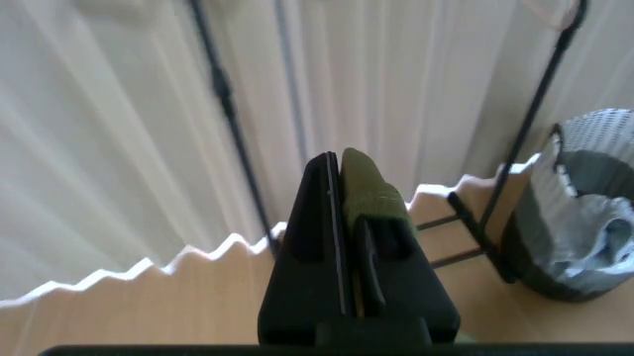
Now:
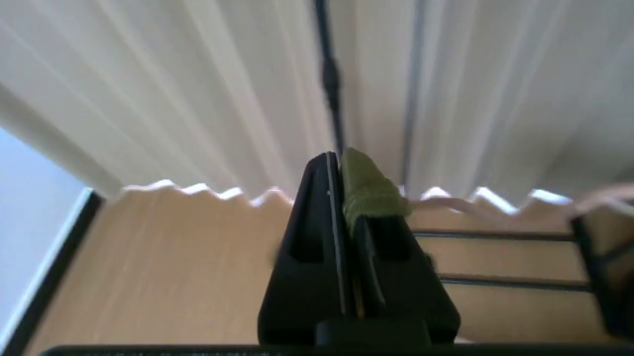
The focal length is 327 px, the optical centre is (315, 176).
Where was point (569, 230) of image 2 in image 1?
[452, 211]
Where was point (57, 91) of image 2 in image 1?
out of view
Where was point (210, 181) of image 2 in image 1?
[112, 261]
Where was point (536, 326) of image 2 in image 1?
[458, 296]
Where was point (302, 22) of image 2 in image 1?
[185, 61]
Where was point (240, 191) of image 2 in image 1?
[149, 262]
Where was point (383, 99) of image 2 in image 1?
[274, 126]
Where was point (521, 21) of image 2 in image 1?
[360, 41]
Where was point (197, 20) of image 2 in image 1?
[74, 75]
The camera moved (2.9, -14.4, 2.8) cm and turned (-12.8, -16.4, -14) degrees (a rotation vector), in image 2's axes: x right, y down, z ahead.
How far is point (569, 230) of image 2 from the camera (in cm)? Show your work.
Match in image 1: (452, 211)
Lens distortion: small
Without the rotation = (452, 211) rotated by (12.8, 16.4, 14) degrees = (571, 188)
Shift in y = 188 − 230 = -42 px
Pixels from centre = 188 − 176 = 12 px
Depth = (focal length × move down − pixels from centre × move ahead) ÷ shift = (327 × (-14.4) − 12 × 2.8) ÷ (-42) = (-4708.8 − 33.6) ÷ (-42) = -4742.4 ÷ (-42) = 112.9 cm
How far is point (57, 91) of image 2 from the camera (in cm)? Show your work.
Match in image 1: out of view, so can't triangulate
Estimated depth ≈ 101.5 cm
